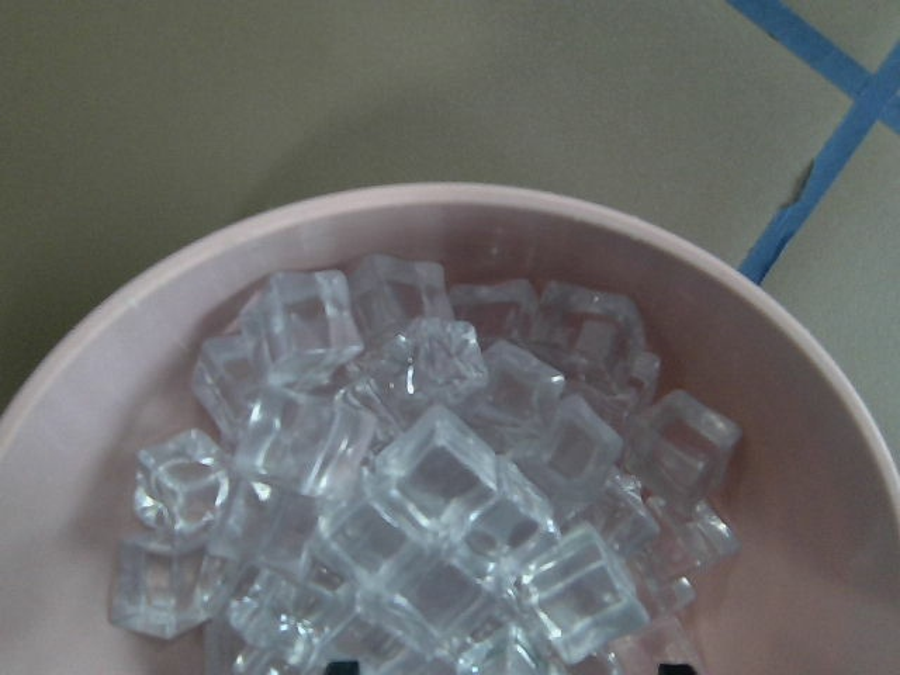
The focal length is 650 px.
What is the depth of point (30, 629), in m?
0.15
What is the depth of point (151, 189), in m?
0.21
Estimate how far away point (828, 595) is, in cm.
15.7
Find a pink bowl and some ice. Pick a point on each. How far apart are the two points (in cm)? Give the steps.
Pink bowl: pixel (807, 598), depth ≈ 16.4 cm
Ice: pixel (183, 471), depth ≈ 16.9 cm
Difference across the image ≈ 16.3 cm
Depth difference = 16.9 - 16.4 = 0.5 cm
Total distance = √(difference across the image² + depth difference²) = √(16.3² + 0.5²) = 16.3 cm
